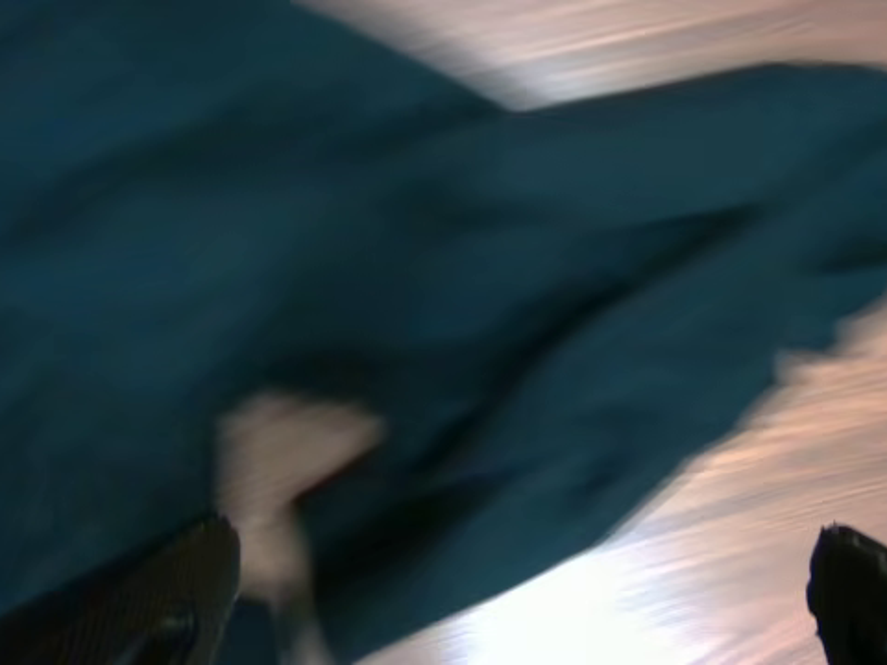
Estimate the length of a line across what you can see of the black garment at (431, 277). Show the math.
Physical span ≈ 30.7 cm
Edge pixels: (416, 628), (441, 78)
Span in the image = √((441 − 416)² + (628 − 78)²) = 551 px
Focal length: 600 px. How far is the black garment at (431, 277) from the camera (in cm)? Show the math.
Depth = focal length × physical span ÷ span in the image = 600 × 30.7 ÷ 551 = 33.4 cm
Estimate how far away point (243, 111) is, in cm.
30.8
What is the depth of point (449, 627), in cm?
36.1
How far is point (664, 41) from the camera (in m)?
0.348
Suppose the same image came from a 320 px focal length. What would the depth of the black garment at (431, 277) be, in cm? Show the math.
Depth = focal length × physical span ÷ span in the image = 320 × 30.7 ÷ 551 = 17.8 cm
